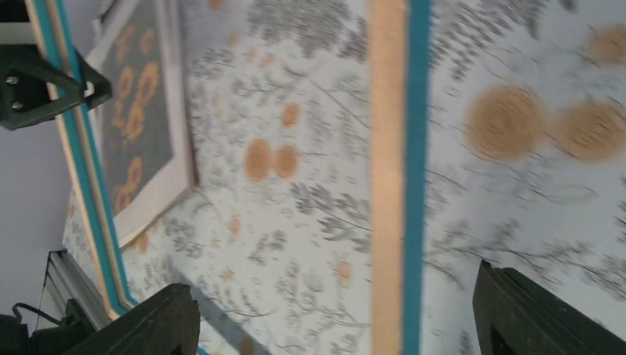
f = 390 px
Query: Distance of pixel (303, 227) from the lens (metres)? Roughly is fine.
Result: 0.31
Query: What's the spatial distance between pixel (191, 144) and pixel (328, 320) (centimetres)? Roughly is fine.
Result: 27
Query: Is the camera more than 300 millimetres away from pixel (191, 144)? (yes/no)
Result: Yes
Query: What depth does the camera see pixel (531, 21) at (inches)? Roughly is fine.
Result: 8
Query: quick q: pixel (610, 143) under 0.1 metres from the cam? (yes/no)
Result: No
